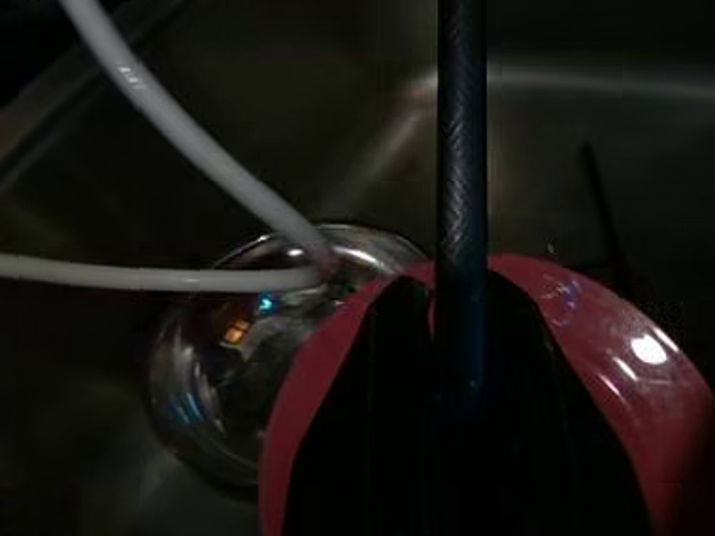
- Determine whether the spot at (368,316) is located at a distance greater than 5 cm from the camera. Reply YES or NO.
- YES
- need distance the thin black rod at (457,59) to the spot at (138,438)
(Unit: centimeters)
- ~37.6 cm
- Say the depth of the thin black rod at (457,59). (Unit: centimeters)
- ~8.9 cm
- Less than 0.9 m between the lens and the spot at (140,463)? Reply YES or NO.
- YES
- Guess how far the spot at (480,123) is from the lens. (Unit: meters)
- ~0.089 m
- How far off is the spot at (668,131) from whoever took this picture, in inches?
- ~19.3 in
